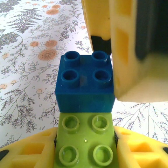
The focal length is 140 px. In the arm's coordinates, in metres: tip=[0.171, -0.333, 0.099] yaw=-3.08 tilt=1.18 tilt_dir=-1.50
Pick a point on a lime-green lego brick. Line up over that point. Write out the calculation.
Lime-green lego brick: at (86, 140)
Where the gripper would land: (85, 134)
Gap right in the image ≈ 0.001 m
Gap up in the image ≈ -0.011 m
Image right, in the arm's axes = (cos(yaw), sin(yaw)) = (cos(-3.08), sin(-3.08)) = (-0.998, -0.062)
Image up, in the arm's axes = (-sin(yaw), cos(yaw)) = (0.062, -0.998)
Move = gap right · image right + gap up · image up = 0.001 · (-0.998, -0.062) + (-0.011) · (0.062, -0.998) = (-0.002, 0.011) m
Goal = tip + move = (0.171, -0.333) + (-0.002, 0.011) = (0.169, -0.322) m
Distance to move = √((-0.002)² + 0.011²) = 0.011 m
Lined up before the move (within 0.02 m)? 0.011 < 0.02, so yes
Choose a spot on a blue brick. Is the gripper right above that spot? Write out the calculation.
Blue brick: at (86, 84)
Where the gripper would land: (85, 134)
Gap right in the image ≈ 0.002 m
Gap up in the image ≈ 0.010 m
Image right, in the arm's axes = (cos(yaw), sin(yaw)) = (cos(-3.08), sin(-3.08)) = (-0.998, -0.062)
Image up, in the arm's axes = (-sin(yaw), cos(yaw)) = (0.062, -0.998)
Move = gap right · image right + gap up · image up = 0.002 · (-0.998, -0.062) + 0.010 · (0.062, -0.998) = (-0.001, -0.010) m
Goal = tip + move = (0.171, -0.333) + (-0.001, -0.010) = (0.170, -0.343) m
Distance to move = √((-0.001)² + (-0.010)²) = 0.010 m
Lined up (within 0.02 m)? 0.010 < 0.02, so yes
